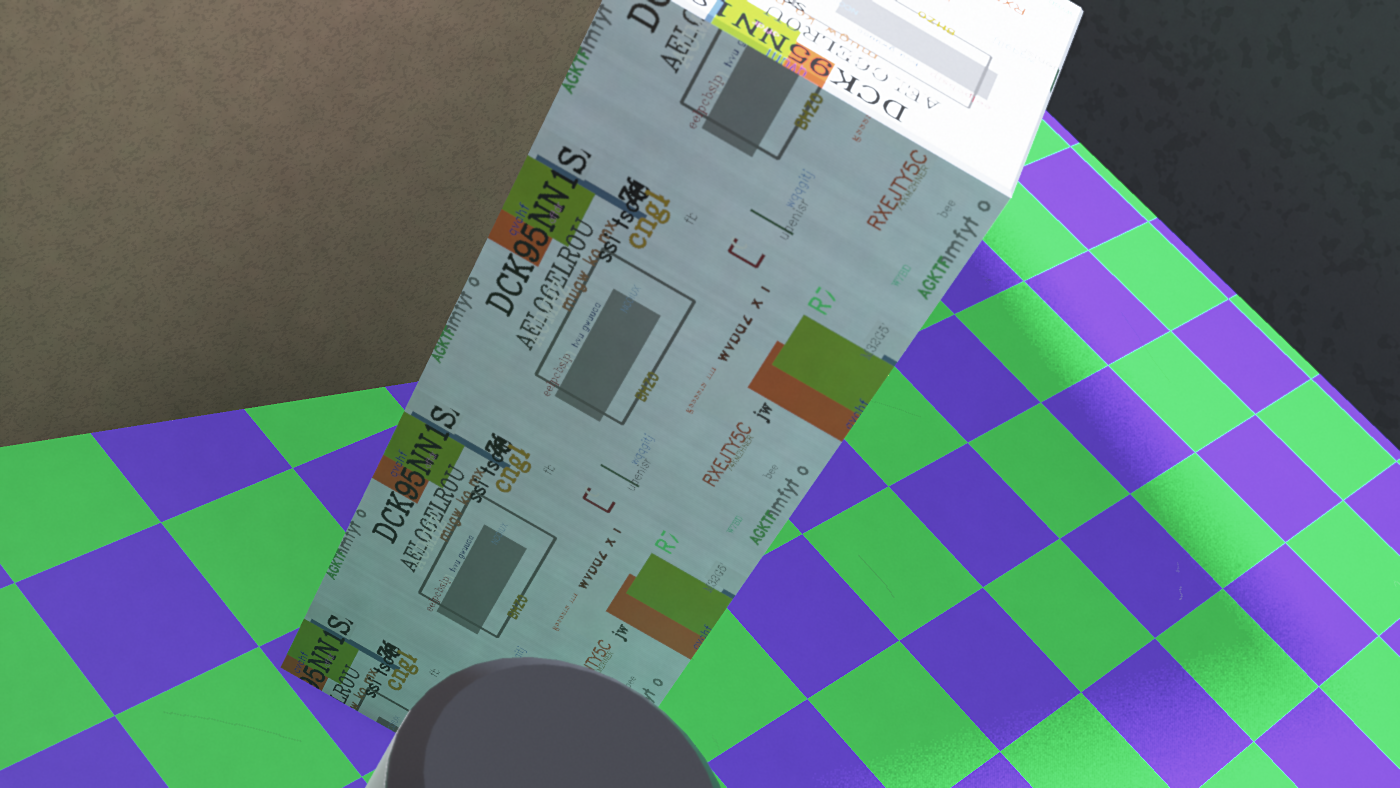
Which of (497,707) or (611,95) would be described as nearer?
(497,707)

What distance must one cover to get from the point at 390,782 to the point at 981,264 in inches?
15.81

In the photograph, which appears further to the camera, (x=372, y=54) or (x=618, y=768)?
(x=372, y=54)

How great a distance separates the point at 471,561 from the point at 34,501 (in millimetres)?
107

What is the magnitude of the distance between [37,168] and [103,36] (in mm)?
33

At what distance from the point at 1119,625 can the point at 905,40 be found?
0.880ft

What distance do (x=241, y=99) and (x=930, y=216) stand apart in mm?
151

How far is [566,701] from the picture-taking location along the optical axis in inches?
12.80

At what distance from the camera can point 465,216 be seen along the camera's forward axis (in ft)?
1.649

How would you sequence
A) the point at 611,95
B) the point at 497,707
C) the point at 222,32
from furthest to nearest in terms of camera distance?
the point at 222,32, the point at 611,95, the point at 497,707

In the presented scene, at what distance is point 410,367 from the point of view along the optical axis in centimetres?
54.0

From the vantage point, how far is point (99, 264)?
1.482 feet

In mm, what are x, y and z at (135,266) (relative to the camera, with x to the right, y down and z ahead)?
(-116, -26, 458)

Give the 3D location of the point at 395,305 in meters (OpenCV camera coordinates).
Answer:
(-0.071, -0.021, 0.516)

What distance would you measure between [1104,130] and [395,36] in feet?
1.390

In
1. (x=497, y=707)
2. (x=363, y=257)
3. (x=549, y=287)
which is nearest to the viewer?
(x=497, y=707)

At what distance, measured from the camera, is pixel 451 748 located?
0.311 meters

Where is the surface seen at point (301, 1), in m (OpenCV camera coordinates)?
(-0.075, -0.074, 0.421)

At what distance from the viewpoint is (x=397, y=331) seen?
0.525 metres

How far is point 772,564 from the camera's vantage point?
55.5 centimetres

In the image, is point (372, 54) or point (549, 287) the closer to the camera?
point (549, 287)

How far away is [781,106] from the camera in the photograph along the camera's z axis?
1.157ft

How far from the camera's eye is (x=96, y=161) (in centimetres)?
42.7
